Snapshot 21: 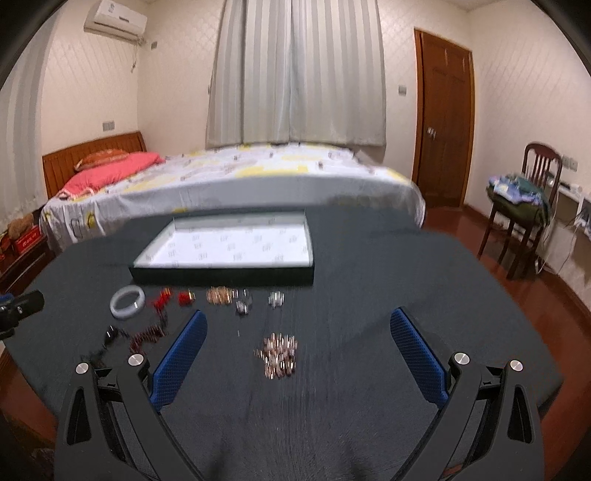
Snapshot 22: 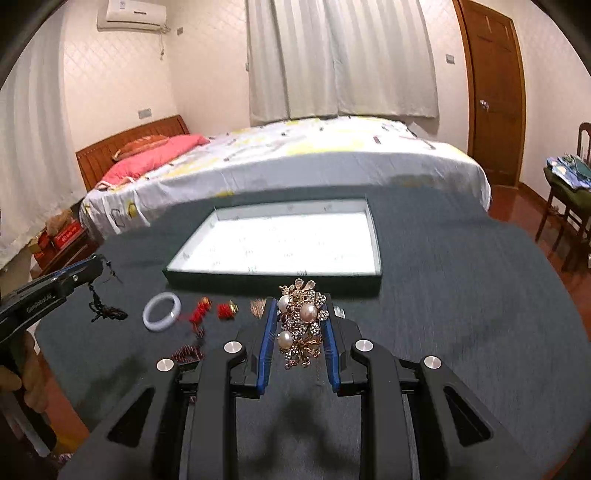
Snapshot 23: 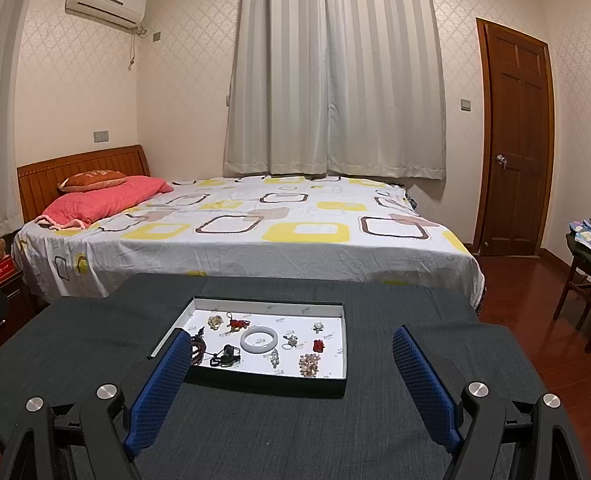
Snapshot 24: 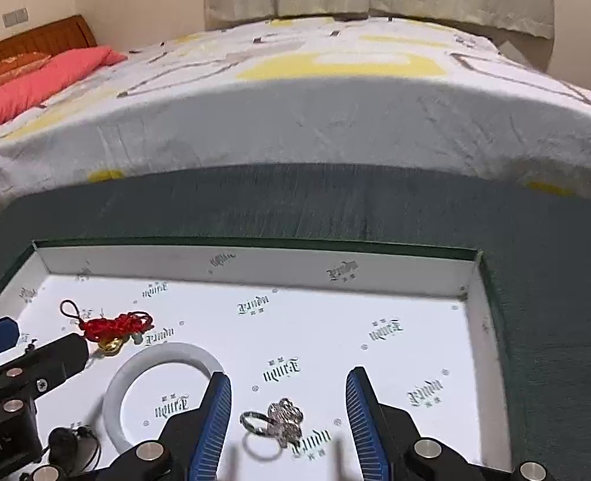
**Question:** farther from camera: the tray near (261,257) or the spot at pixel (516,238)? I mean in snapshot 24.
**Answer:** the spot at pixel (516,238)

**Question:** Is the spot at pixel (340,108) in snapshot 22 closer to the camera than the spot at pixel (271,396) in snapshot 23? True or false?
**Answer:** false

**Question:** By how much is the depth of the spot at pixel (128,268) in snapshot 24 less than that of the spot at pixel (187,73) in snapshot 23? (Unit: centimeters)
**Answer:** 177.7 cm

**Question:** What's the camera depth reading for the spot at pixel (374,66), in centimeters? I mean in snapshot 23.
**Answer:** 174.5 cm

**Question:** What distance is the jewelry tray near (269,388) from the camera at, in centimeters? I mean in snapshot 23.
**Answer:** 39.2 cm

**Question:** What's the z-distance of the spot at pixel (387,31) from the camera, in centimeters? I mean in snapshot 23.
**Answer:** 163.1 cm

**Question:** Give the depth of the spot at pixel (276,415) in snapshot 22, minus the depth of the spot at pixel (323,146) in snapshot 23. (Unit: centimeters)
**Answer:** -184.2 cm

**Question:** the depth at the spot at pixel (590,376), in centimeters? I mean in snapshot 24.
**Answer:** 14.2 cm

